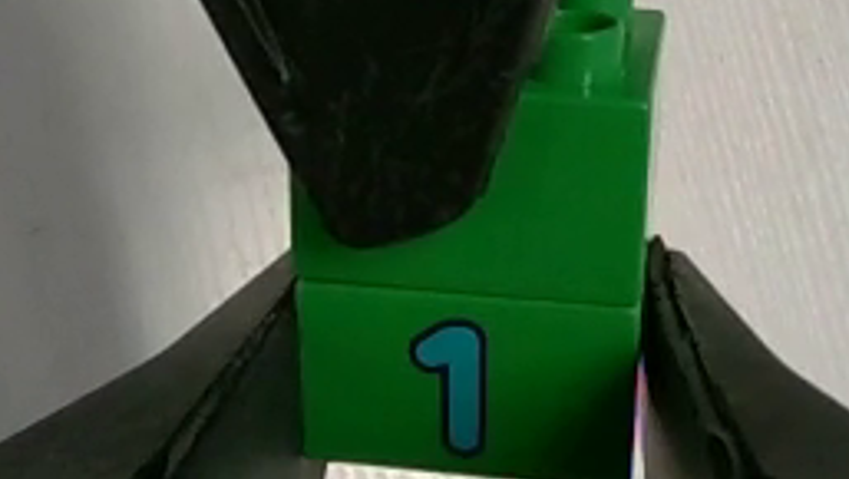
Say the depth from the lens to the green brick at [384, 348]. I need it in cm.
It's 12 cm away.
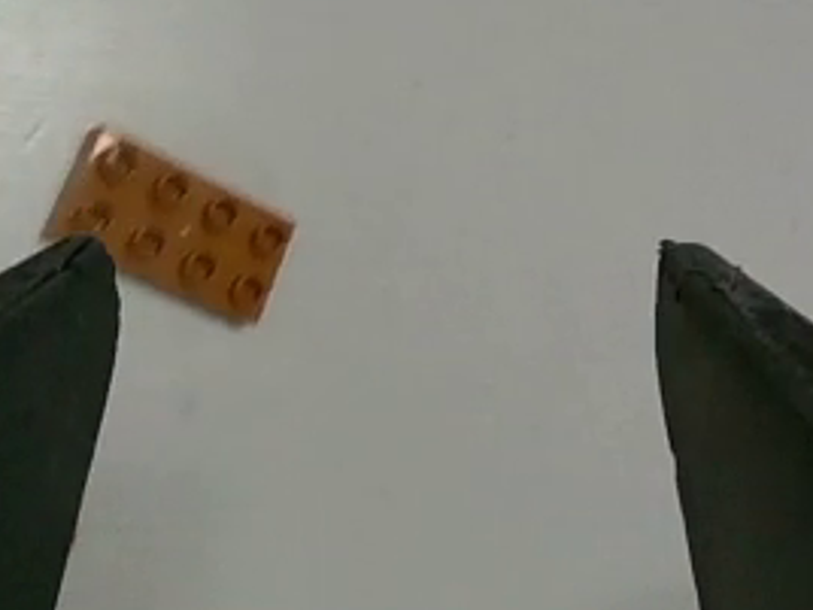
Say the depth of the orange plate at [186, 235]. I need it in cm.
It's 32 cm away.
